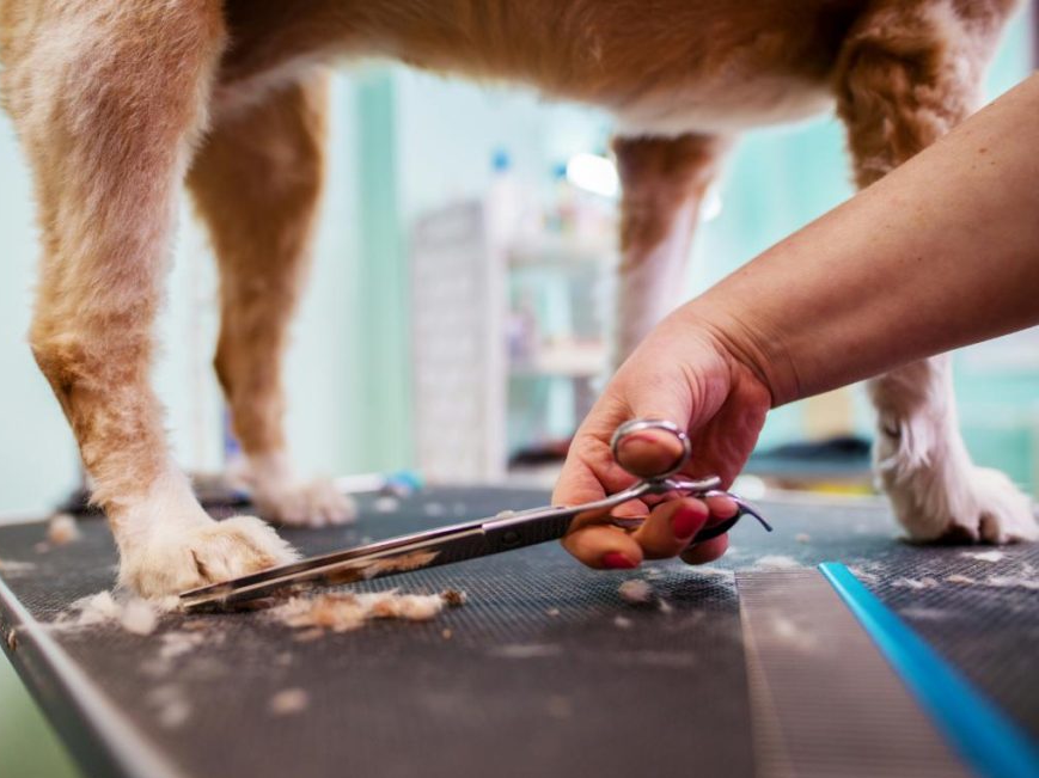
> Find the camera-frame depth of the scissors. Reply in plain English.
It's roughly 322 mm from the lens.
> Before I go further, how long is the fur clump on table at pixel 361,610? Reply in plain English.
Around 62 mm long.
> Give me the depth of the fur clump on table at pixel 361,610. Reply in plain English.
I'd estimate 308 mm.
